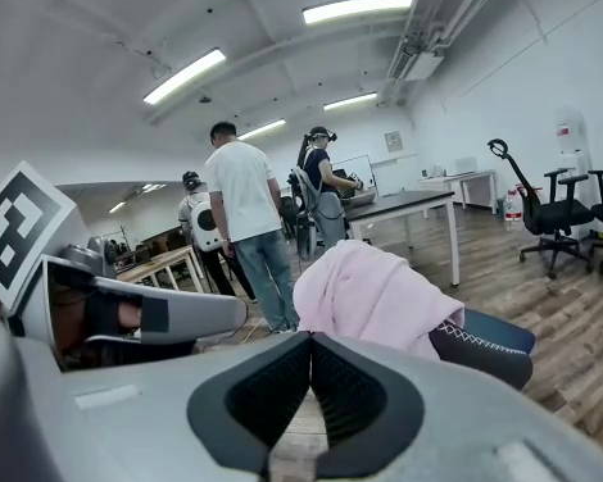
Could you check which is nearer to the camera, the pink garment at (375, 291) or point (359, 149)? Tell me briefly.
The pink garment at (375, 291) sits closer.

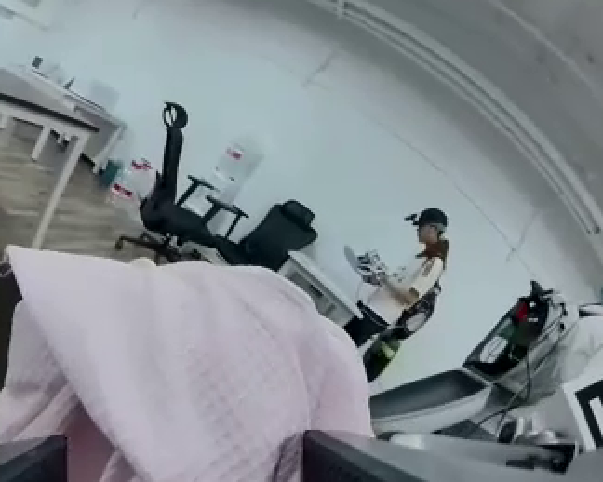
Could you check which is nearer to the camera, point (408, 261) or the garment at (172, 384)? Tell me briefly.
The garment at (172, 384) sits closer.

